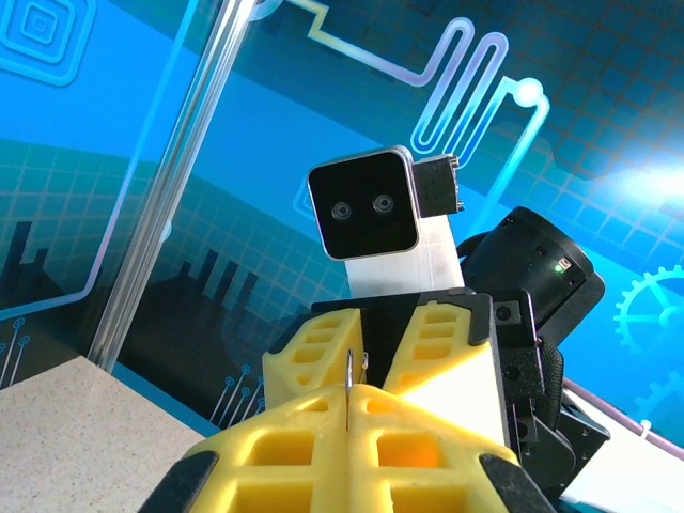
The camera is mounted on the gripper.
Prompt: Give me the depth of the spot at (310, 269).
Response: 71.2 cm

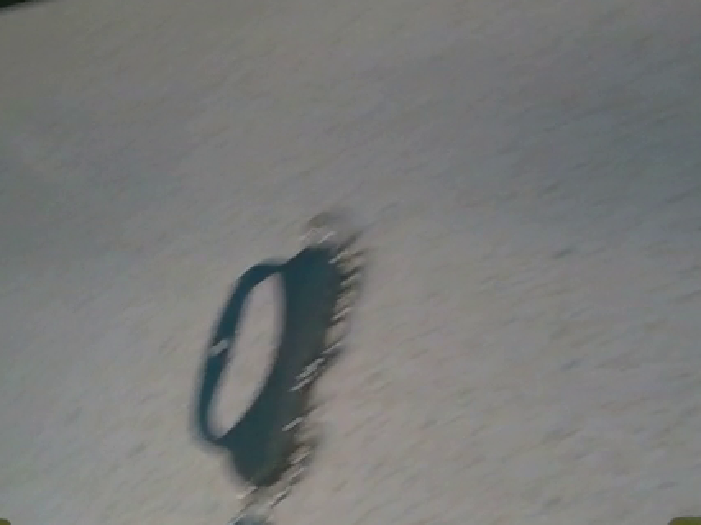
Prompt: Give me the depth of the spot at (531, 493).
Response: 30.2 cm

